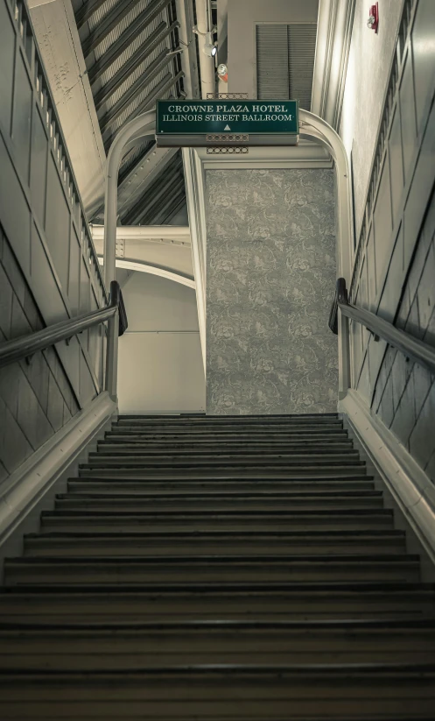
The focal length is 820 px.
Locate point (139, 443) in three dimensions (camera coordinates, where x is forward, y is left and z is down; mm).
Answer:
(5406, 514, 549)

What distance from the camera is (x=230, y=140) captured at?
770 centimetres

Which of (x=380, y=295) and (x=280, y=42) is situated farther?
(x=280, y=42)

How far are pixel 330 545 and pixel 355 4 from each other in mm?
6035

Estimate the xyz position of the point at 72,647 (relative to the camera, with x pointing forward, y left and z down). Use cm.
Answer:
(281, 50, 99)

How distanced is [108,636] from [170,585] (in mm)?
402

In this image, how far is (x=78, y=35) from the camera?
29.6 feet

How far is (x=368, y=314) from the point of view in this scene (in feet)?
16.7

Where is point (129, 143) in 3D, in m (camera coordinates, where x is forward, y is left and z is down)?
(8.35, 0.89, -2.21)

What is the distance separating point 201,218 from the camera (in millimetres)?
10992

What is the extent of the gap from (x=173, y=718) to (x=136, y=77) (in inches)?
408

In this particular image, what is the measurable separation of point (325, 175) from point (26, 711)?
8.98m

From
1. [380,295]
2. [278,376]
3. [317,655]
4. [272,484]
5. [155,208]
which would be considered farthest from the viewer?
[155,208]

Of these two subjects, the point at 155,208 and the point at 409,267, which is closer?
the point at 409,267

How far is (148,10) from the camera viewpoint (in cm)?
1026

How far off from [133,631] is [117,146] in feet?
19.6

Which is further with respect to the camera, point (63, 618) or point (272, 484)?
point (272, 484)

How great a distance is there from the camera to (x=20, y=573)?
3480 mm

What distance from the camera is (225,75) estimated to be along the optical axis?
38.1ft

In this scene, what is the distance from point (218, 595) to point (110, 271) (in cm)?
466

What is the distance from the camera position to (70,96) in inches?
384

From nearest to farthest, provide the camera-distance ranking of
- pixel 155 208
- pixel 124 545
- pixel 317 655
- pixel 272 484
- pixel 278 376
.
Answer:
pixel 317 655
pixel 124 545
pixel 272 484
pixel 278 376
pixel 155 208

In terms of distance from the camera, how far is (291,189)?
10.5 meters
